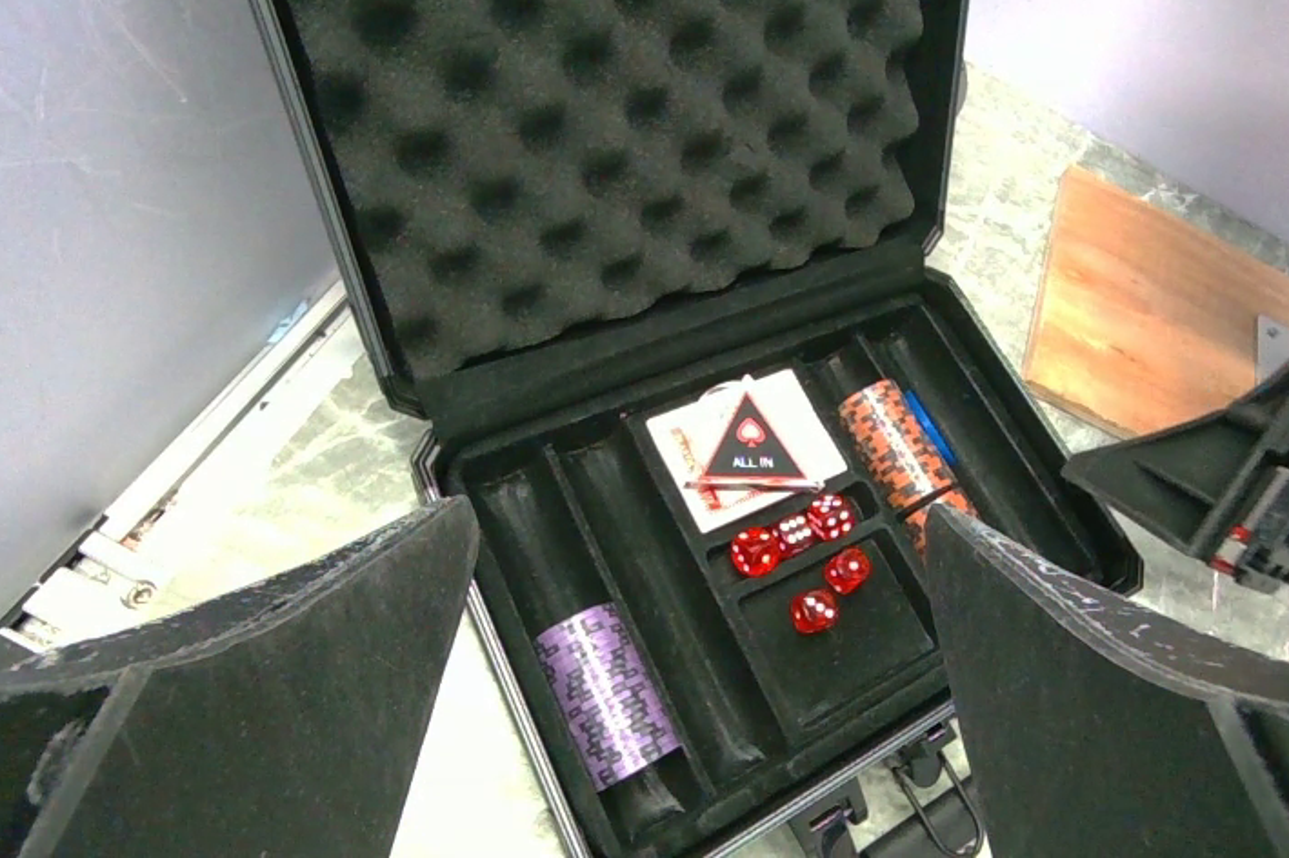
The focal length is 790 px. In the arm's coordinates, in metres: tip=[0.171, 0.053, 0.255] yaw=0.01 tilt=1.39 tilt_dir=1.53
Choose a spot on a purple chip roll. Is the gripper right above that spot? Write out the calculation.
Purple chip roll: pixel (588, 657)
Going straight down, the gripper lands at: (576, 693)
Error right in the picture ≈ 0.003 m
Error up in the picture ≈ 0.014 m
Picture right, in the arm's axes = (cos(yaw), sin(yaw)) = (cos(0.01), sin(0.01)) = (1.000, 0.010)
Picture up, in the arm's axes = (-sin(yaw), cos(yaw)) = (-0.010, 1.000)
Move = error right × picture right + error up × picture up = 0.003 × (1.000, 0.010) + 0.014 × (-0.010, 1.000) = (0.003, 0.014) m
New position = tip + move = (0.171, 0.053) + (0.003, 0.014) = (0.174, 0.067) m
Length of the move = √(0.003² + 0.014²) = 0.014 m
Lined up (within 0.02 m)? 0.014 < 0.02, so yes
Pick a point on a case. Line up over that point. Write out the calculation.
Case: pixel (631, 166)
Going straight down, the gripper lands at: (576, 693)
Error right in the picture ≈ -0.006 m (as if seen from straight overhead; perspective puts the point's pixel right of the landing spot)
Error up in the picture ≈ 0.220 m
Picture right, in the arm's axes = (cos(yaw), sin(yaw)) = (cos(0.01), sin(0.01)) = (1.000, 0.010)
Picture up, in the arm's axes = (-sin(yaw), cos(yaw)) = (-0.010, 1.000)
Move = error right × picture right + error up × picture up = -0.006 × (1.000, 0.010) + 0.220 × (-0.010, 1.000) = (-0.008, 0.220) m
New position = tip + move = (0.171, 0.053) + (-0.008, 0.220) = (0.163, 0.273) m
Length of the move = √((-0.008)² + 0.220²) = 0.220 m
Already lined up (within 0.02 m)? 0.220 ≥ 0.02, so no
